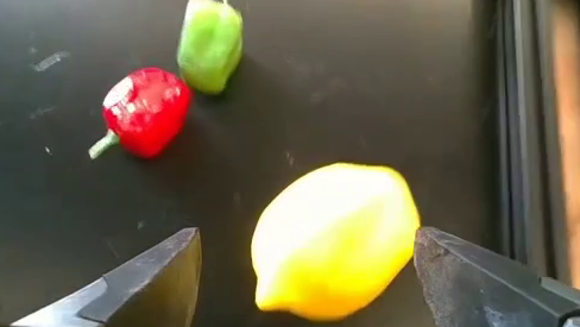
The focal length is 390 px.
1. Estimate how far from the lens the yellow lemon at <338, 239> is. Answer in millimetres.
Approx. 127 millimetres.
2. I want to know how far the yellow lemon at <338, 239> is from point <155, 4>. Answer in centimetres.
Approx. 15 centimetres.
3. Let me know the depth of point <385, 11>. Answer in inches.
Approx. 8 inches.
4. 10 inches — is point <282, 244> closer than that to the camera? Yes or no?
Yes.
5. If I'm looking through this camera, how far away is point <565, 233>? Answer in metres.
Approx. 0.16 metres.
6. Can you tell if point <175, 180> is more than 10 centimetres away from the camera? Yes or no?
Yes.
